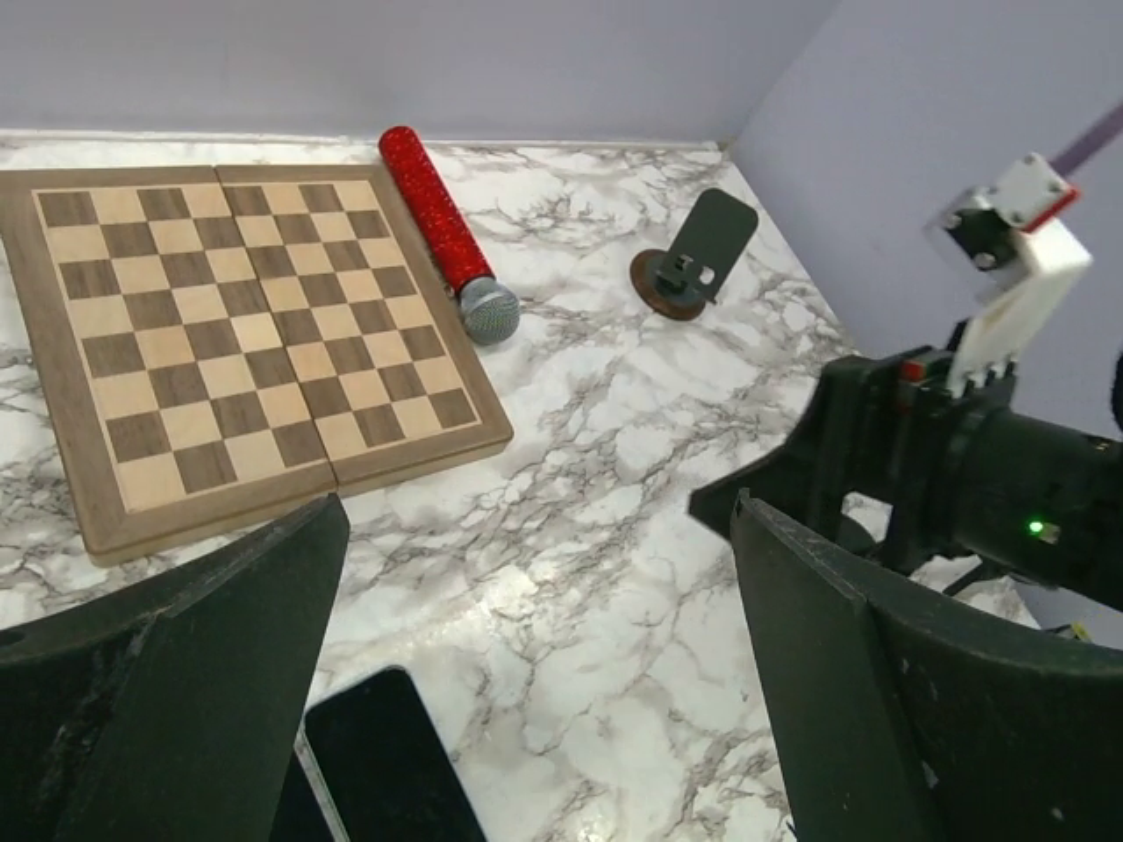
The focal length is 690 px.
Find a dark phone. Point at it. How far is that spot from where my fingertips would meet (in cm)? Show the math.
Where the fingertips would meet: pixel (536, 516), depth ≈ 14.9 cm
Dark phone: pixel (388, 770), depth ≈ 40.7 cm
Forward = object depth - fingertip depth = 40.7 - 14.9 = 25.8 cm
Right of the fingertips ≈ -10.0 cm
Down from the fingertips ≈ 18.5 cm
Straight-line distance = √(forward² + right² + down²) = √(25.8² + (-10.0)² + 18.5²) = 33.3 cm
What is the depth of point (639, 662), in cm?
52.2
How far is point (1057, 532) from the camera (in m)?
0.234
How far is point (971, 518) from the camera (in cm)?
25.6
